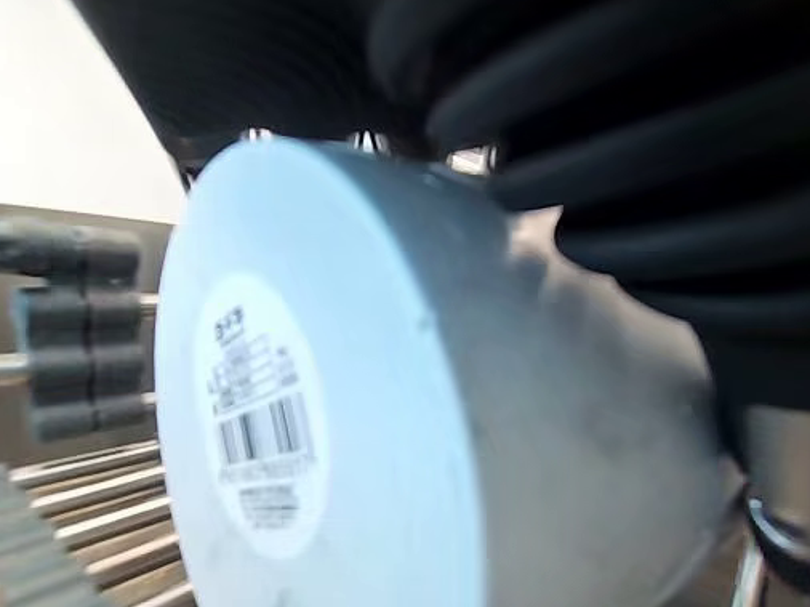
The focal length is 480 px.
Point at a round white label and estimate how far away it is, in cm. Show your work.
Location: (258, 380)
Endpoints: (240, 275), (285, 556)
Span in pixels = √((285 - 240)² + (556 - 275)²) = 285 px
True span ≈ 4.2 cm
Depth = focal length × true span / span in pixels = 480 × 4.2 / 285 = 7.1 cm
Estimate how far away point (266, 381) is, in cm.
7.0
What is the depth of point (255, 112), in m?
0.075
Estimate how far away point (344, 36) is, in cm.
6.1
